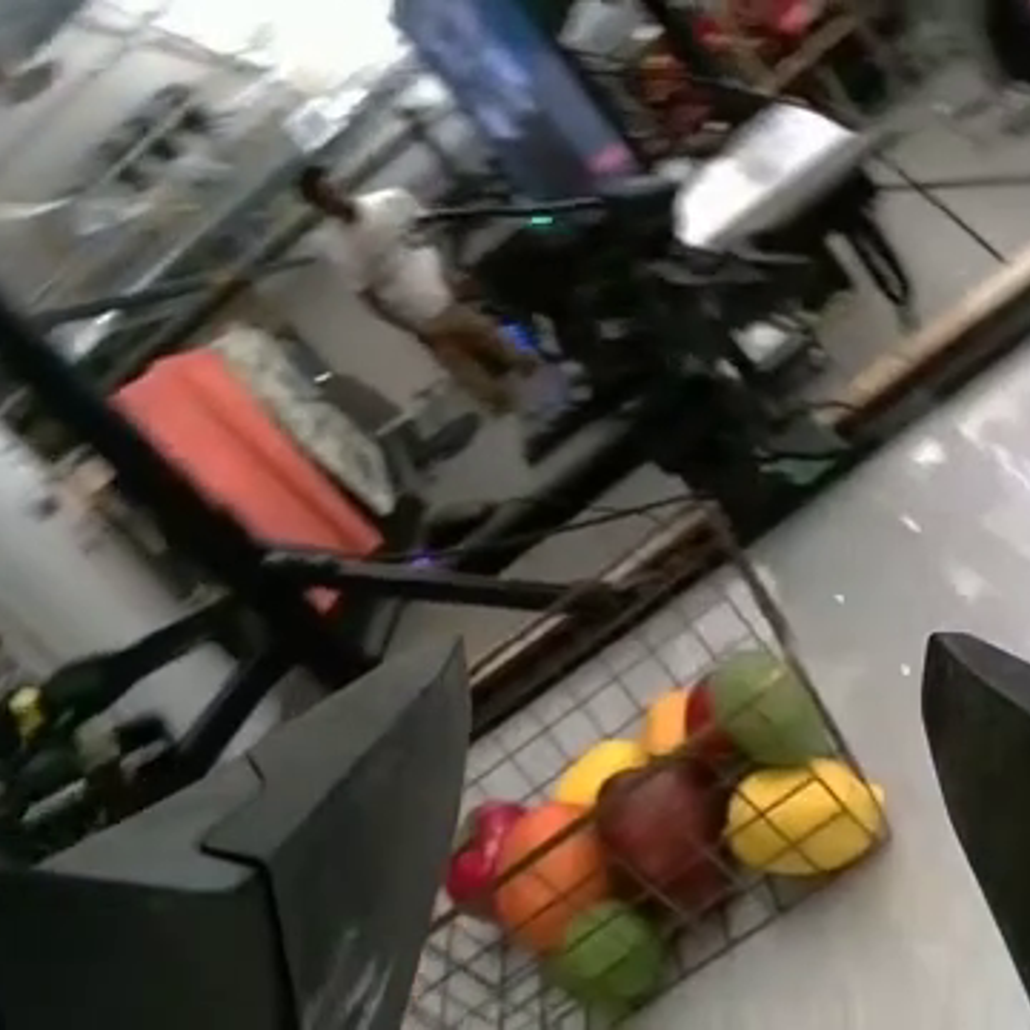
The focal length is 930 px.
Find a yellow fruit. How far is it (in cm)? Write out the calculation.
Pixel: (802, 811)
Edges: (731, 816), (882, 816)
Apparent size = 882 - 731 = 151 px
Actual size ~ 6.8 cm
Depth = focal length * actual size / apparent size = 930 * 6.8 / 151 = 41.9 cm
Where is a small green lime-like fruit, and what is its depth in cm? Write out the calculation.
Pixel: (610, 959)
Edges: (566, 933), (659, 983)
Apparent size = sqrt((659 - 566)**2 + (983 - 933)**2) = 106 px
Actual size ~ 4.9 cm
Depth = focal length * actual size / apparent size = 930 * 4.9 / 106 = 43.0 cm
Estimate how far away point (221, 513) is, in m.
0.728
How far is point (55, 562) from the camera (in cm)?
382.7
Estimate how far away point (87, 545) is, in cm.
400.0
